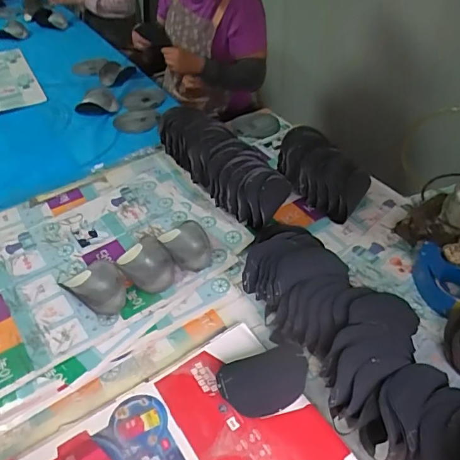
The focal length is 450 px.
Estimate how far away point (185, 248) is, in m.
0.982
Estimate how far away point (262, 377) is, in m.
0.689
